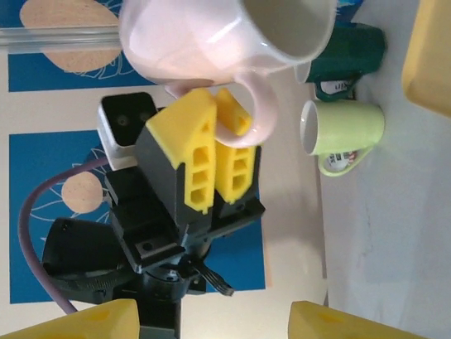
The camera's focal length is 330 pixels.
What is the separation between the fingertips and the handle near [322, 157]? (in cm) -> 44.0
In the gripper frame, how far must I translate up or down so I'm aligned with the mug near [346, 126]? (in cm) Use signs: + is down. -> 4.2
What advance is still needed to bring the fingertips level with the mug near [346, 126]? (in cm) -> 39.0
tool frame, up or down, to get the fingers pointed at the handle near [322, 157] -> down
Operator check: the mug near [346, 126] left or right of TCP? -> right
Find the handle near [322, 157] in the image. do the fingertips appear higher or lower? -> lower
